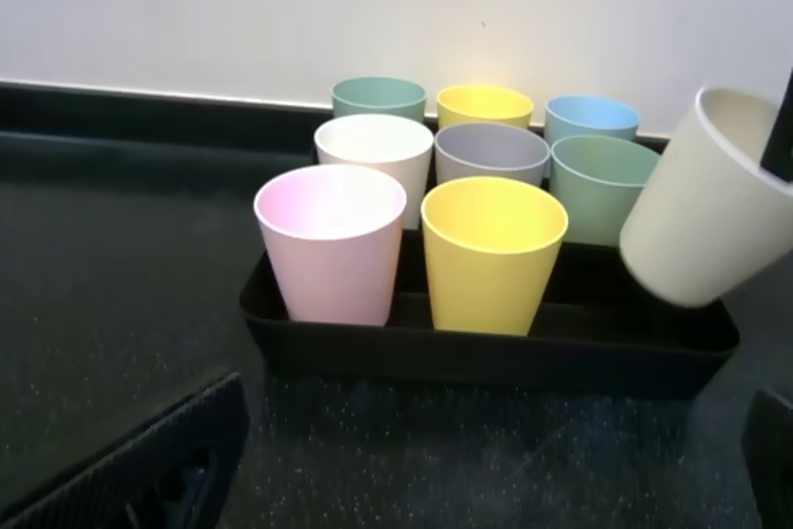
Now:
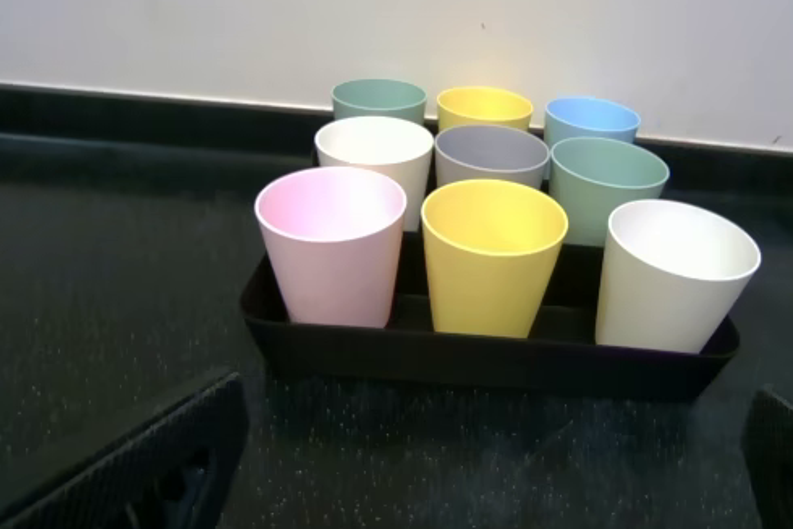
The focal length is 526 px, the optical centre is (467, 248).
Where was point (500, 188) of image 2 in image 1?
[501, 186]
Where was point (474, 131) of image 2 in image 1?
[475, 129]
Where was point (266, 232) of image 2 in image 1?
[265, 230]
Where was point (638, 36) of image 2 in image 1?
[639, 34]
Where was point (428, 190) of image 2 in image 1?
[427, 187]
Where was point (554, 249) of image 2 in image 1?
[554, 247]
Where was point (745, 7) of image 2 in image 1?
[746, 5]
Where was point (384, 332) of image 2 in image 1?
[384, 330]
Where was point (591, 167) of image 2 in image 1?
[591, 165]
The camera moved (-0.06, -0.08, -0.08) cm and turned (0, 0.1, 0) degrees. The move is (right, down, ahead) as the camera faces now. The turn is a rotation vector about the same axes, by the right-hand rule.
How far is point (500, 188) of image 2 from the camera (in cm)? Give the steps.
Match in image 1: (501, 186)
Lens distortion: small
Corrected for the turn = (501, 186) rotated by (0, -0.1, 0) degrees = (500, 186)
Parallax in y = 186 - 188 = -2 px, too small to triangulate
Depth ~ 29.8 cm
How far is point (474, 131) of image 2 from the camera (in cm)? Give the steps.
Match in image 1: (475, 129)
Lens distortion: small
Corrected for the turn = (475, 129) rotated by (0, -0.1, 0) degrees = (474, 129)
Parallax in y = 129 - 131 = -2 px, too small to triangulate
Depth ~ 36.6 cm
